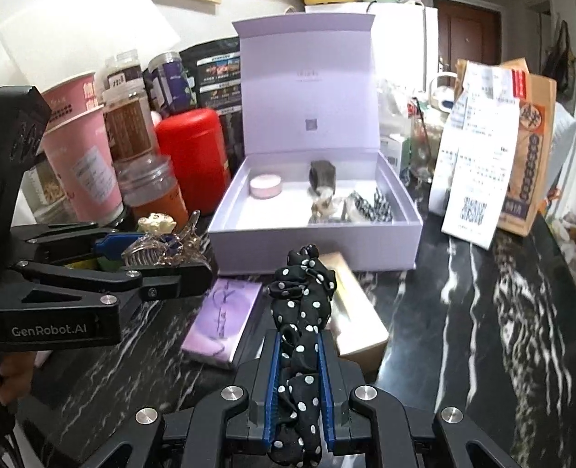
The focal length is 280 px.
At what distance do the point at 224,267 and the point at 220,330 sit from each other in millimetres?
90

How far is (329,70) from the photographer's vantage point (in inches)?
15.96

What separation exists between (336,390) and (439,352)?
0.588 feet

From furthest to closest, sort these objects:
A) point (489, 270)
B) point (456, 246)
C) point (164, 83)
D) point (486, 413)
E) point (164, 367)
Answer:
1. point (164, 83)
2. point (456, 246)
3. point (489, 270)
4. point (164, 367)
5. point (486, 413)

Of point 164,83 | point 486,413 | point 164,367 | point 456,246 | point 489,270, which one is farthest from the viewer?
point 164,83

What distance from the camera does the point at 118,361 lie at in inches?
8.74

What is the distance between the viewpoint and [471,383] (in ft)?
0.56

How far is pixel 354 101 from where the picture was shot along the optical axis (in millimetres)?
414

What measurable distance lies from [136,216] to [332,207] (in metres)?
0.25

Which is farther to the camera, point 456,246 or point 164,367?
point 456,246

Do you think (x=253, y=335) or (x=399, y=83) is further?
(x=399, y=83)

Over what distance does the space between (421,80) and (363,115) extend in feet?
2.30

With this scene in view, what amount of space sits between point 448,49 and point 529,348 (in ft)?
12.89

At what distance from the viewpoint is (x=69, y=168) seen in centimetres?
22.8

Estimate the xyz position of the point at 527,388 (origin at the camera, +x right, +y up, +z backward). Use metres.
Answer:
(0.207, -0.127, -0.149)

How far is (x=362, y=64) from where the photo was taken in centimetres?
39.7

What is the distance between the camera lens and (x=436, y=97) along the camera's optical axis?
1.528ft

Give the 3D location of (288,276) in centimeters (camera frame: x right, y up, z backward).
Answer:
(0.0, -2.0, -12.8)

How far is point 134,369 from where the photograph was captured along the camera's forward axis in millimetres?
215

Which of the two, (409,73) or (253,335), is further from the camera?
(409,73)

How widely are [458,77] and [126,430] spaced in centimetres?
48.0

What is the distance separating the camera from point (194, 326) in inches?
9.23

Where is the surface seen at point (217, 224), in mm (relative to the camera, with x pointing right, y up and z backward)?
(-79, 12, -310)
